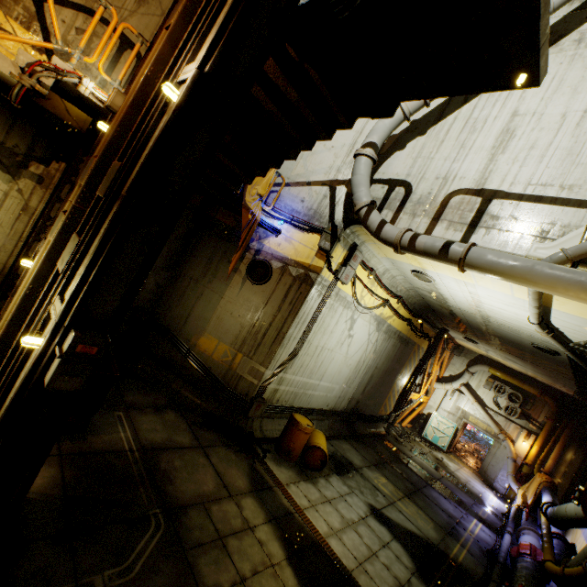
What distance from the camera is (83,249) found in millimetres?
3383

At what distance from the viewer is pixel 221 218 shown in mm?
9422

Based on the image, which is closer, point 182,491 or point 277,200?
point 182,491

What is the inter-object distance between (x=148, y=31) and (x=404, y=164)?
7213 mm

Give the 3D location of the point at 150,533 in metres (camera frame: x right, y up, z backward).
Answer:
(-2.28, -3.83, -4.69)

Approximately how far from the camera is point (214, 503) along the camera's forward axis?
588cm

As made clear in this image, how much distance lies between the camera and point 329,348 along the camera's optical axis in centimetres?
1068

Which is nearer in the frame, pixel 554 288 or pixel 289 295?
pixel 554 288

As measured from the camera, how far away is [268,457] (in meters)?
8.42

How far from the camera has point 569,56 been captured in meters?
6.50

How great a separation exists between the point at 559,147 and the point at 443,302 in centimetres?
704

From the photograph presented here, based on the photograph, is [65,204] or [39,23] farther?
[39,23]

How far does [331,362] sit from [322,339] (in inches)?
56.6

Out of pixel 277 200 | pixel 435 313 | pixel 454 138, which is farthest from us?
pixel 435 313

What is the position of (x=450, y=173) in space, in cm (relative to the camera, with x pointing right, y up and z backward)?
(390, 297, -728)

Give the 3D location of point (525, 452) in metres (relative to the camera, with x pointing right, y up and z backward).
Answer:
(13.88, -9.54, -17.59)

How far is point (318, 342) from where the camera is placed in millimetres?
10109

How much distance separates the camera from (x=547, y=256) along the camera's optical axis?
5.44 meters

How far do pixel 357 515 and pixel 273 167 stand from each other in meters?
9.26

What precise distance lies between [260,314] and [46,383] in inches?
246

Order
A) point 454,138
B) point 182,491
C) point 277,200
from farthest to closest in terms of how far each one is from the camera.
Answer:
point 277,200 → point 454,138 → point 182,491

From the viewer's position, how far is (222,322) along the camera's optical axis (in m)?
9.17

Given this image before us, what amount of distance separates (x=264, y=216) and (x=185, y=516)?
762cm
